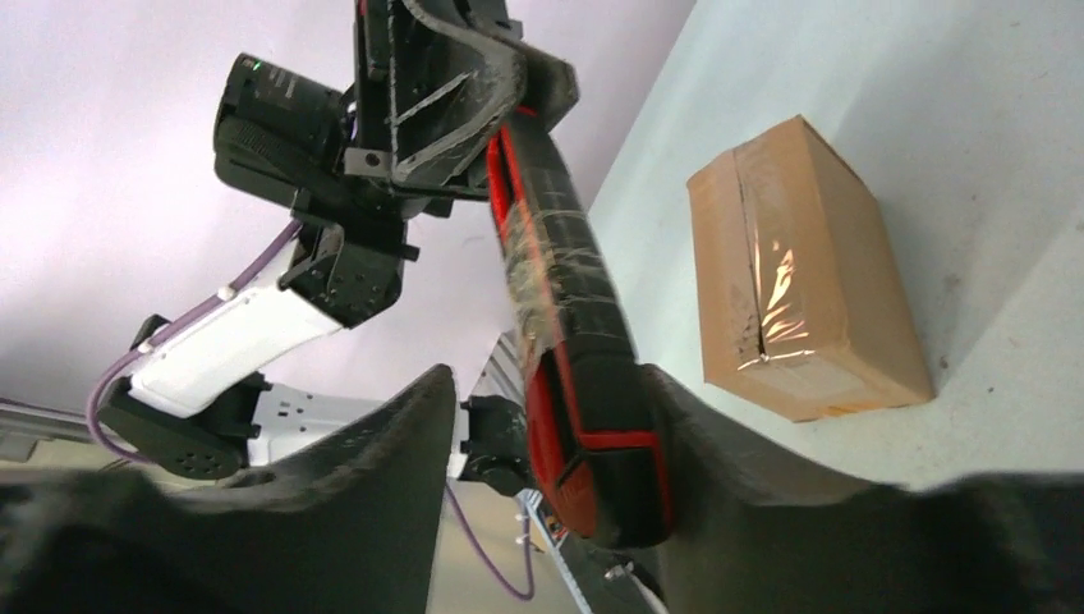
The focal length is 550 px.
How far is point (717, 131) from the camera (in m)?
0.633
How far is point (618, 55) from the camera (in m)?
0.813
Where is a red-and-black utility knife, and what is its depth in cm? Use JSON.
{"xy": [592, 421], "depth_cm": 11.2}
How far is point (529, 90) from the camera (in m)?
0.183
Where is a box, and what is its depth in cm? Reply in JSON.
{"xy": [811, 351], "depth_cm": 30.8}
